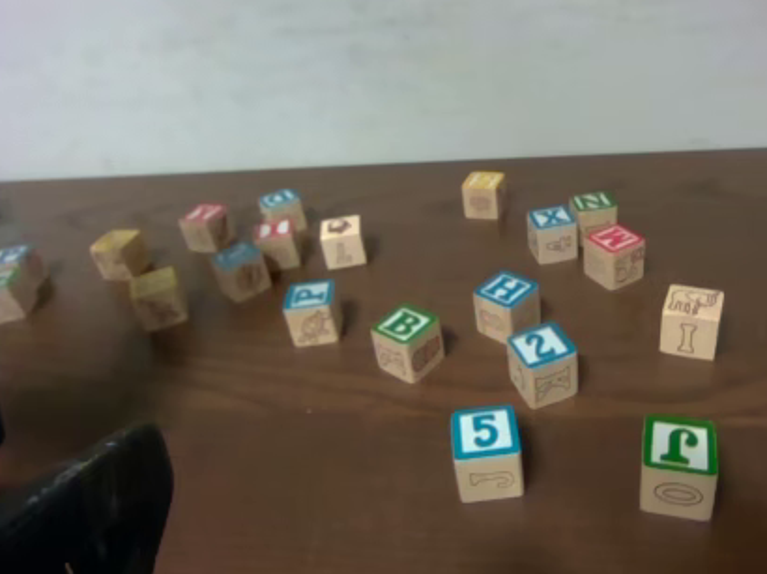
If we keep only the pixel columns to the right of the block at x=680, y=470's center, is the blue-edged cube at x=509, y=292's center kept? Answer: no
An arm moving in from the image's left side grabs the first object it reaches horizontally. Which is it, the blue-edged cube at x=509, y=292 or the block at x=680, y=470? Answer: the blue-edged cube
If the camera pans left, does the small cube at x=691, y=311 leave the frame later or earlier than whatever is at the centre right now? Answer: earlier
